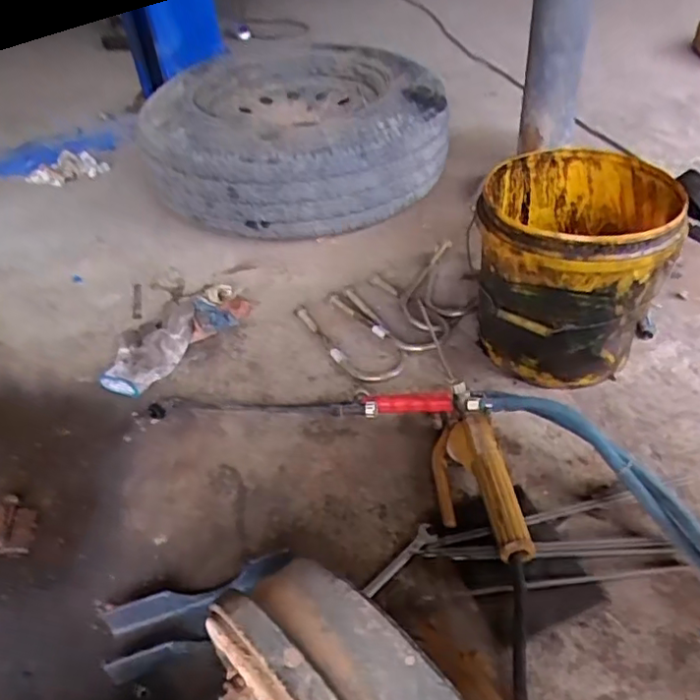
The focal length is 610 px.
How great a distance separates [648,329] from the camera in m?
0.93

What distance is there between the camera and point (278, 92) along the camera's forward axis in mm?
1384

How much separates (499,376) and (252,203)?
561 mm

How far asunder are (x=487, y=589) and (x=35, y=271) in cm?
103.0

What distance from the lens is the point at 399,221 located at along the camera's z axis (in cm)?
119.5

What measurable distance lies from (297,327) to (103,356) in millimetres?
316

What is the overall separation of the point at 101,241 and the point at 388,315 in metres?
0.64

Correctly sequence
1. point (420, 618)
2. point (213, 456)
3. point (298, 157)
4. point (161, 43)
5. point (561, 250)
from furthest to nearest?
1. point (161, 43)
2. point (298, 157)
3. point (213, 456)
4. point (561, 250)
5. point (420, 618)

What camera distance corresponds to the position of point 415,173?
1.19 meters

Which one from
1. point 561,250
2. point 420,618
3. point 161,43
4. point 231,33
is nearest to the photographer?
point 420,618

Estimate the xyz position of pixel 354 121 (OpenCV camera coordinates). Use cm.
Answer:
(0.8, -41.9, 111.0)

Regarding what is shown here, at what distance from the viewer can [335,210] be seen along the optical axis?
3.768 ft

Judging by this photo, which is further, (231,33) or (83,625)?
(231,33)

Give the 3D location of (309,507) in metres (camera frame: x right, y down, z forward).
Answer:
(-0.051, 0.196, 0.753)

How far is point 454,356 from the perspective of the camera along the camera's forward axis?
0.93m

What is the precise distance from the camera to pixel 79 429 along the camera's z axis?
880mm

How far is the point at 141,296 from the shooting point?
1119mm

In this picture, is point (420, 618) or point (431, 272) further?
point (431, 272)

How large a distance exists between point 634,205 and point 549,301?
22.2cm

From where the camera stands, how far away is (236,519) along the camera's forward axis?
29.28 inches

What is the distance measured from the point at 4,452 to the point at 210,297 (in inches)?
15.68

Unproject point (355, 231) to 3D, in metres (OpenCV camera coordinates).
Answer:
(0.011, -0.235, 1.200)
